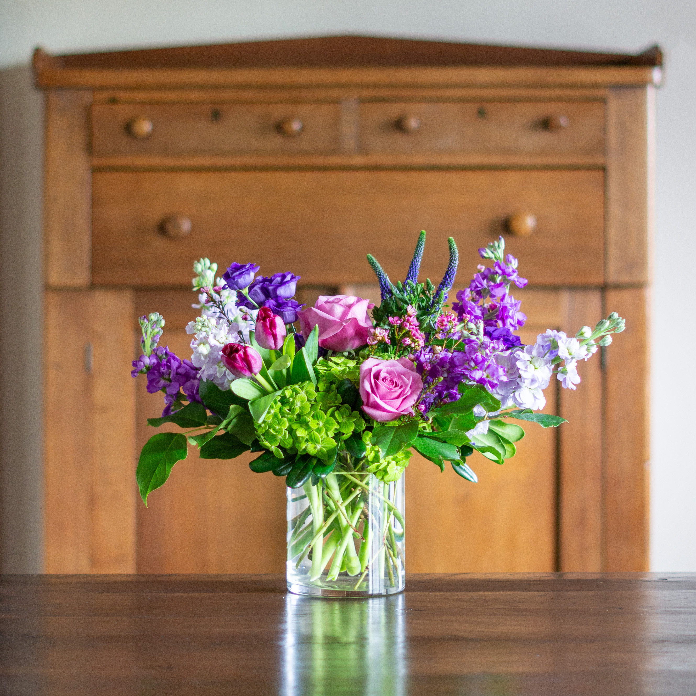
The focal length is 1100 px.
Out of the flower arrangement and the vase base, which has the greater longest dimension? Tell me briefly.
Going with the flower arrangement.
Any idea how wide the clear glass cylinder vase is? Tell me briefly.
Around 128 mm across.
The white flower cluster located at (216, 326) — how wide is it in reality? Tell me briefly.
Close to 72 mm.
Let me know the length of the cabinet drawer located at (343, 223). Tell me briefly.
Roughly 955 mm at its longest.
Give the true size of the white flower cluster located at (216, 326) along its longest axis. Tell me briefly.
Maybe 130 mm.
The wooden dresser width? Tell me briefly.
About 1137 mm.
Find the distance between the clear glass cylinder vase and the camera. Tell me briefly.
Estimated at 1168 mm.
